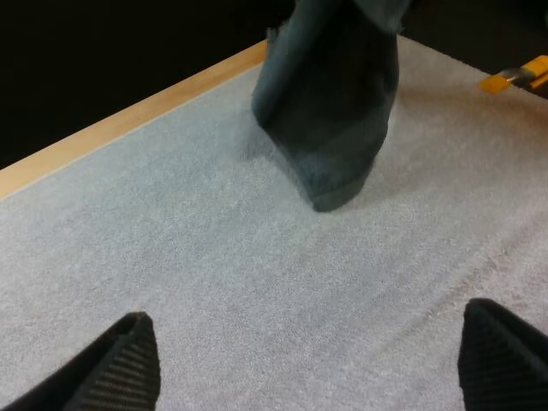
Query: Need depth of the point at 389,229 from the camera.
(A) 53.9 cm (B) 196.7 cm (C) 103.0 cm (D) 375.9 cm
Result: A
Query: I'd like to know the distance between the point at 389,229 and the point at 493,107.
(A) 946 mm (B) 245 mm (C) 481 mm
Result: B
